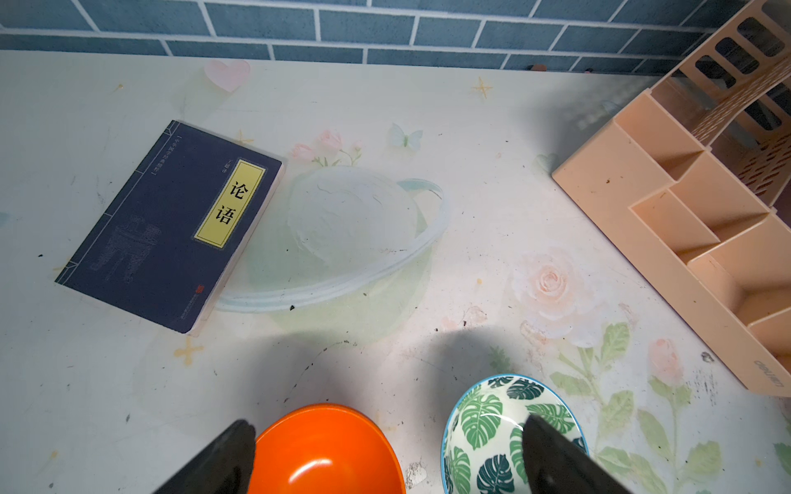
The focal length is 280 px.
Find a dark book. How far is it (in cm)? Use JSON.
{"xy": [157, 254], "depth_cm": 25.8}
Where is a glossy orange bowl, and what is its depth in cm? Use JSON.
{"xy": [325, 451], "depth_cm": 22.3}
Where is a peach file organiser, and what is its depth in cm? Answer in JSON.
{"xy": [677, 179], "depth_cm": 26.3}
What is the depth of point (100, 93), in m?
0.303
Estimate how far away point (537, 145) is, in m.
0.375
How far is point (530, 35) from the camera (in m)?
0.395
